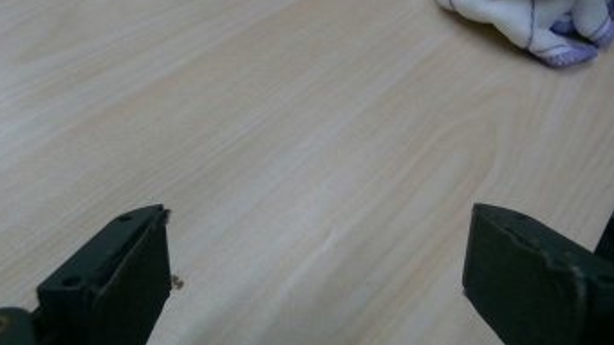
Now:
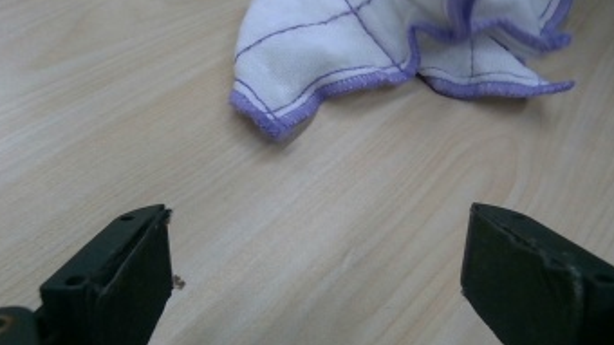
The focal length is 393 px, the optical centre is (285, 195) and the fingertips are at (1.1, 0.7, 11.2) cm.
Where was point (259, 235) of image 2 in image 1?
[243, 217]
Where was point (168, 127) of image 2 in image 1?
[155, 116]
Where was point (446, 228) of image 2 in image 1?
[426, 208]
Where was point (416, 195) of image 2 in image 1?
[396, 177]
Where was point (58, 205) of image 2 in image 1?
[49, 192]
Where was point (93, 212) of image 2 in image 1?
[82, 198]
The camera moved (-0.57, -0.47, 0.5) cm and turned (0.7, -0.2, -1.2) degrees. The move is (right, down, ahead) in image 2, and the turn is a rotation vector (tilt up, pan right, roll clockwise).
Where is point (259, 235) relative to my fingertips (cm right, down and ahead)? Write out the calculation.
Same point in image 1: (243, 217)
Lens distortion: small
With the camera's turn undone = (243, 217) rotated by (-0.7, 0.2, 1.2) degrees = (244, 221)
Disparity in x = 244 - 259 = -15 px
Pixels from centre = 244 - 285 = -41 px
Depth = (focal length * move right - pixels from centre * move ahead) / disparity = (393 * (-0.57) - (-41) * 0.5) / (-15) = (-224.01 - (-20.5)) / (-15) = -203.51 / (-15) = 13.6 cm
Right of the camera = (x - centre x) * depth / focal length = (259 - 285) * 13.6 / 393 = -0.9 cm
Down from the camera = (y - centre y) * depth / focal length = (235 - 195) * 13.6 / 393 = 1.4 cm
Offset = (right, down, depth) - fingertips = (-0.9, 1.4, 13.6) - (1.1, 0.7, 11.2) = (-2.0, 0.7, 2.4) cm
If I closed now, would that point be between the fingertips? no
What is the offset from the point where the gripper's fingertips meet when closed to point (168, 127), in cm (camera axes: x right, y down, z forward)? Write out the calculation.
Same point in image 1: (155, 116)
Lens distortion: small
With the camera's turn undone = (155, 116) rotated by (-0.7, 0.2, 1.2) degrees = (158, 118)
Disparity in x = 158 - 168 = -10 px
Pixels from centre = 158 - 285 = -127 px
Depth = (focal length * move right - pixels from centre * move ahead) / disparity = (393 * (-0.57) - (-127) * 0.5) / (-10) = (-224.01 - (-63.5)) / (-10) = -160.51 / (-10) = 16.1 cm
Right of the camera = (x - centre x) * depth / focal length = (168 - 285) * 16.1 / 393 = -4.8 cm
Down from the camera = (y - centre y) * depth / focal length = (127 - 195) * 16.1 / 393 = -2.8 cm
Offset = (right, down, depth) - fingertips = (-4.8, -2.8, 16.1) - (1.1, 0.7, 11.2) = (-5.9, -3.5, 4.9) cm
If I closed now, would that point be between the fingertips? no
